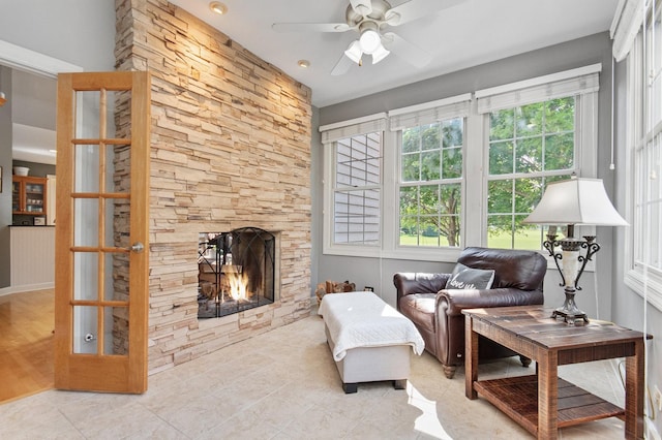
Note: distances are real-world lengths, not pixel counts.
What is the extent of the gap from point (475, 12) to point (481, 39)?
419mm

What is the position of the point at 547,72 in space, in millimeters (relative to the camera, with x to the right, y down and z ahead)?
(2028, -1379, 2982)

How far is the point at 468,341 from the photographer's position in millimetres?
2072

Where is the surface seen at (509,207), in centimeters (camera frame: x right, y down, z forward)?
(180, -13, 321)

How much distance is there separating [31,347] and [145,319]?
159cm

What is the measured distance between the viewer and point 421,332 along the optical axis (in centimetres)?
258

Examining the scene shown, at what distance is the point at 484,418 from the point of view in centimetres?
180

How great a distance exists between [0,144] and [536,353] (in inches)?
265

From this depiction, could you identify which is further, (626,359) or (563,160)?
(563,160)

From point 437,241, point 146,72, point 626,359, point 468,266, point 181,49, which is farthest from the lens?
point 437,241

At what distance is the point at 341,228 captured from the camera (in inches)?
176

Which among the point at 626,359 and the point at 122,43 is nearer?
the point at 626,359

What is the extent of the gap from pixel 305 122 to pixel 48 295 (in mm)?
4560

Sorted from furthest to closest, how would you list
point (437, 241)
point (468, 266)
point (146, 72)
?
point (437, 241), point (468, 266), point (146, 72)

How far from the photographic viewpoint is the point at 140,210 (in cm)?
209

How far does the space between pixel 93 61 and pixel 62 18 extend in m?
0.28

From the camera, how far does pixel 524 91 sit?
10.1ft

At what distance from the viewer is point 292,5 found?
8.19 feet

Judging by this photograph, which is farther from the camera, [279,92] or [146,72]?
[279,92]

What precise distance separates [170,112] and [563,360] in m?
2.95

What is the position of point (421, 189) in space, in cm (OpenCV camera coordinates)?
(108, -36, 381)

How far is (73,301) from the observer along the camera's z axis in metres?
2.09

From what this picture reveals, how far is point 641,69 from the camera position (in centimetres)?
214
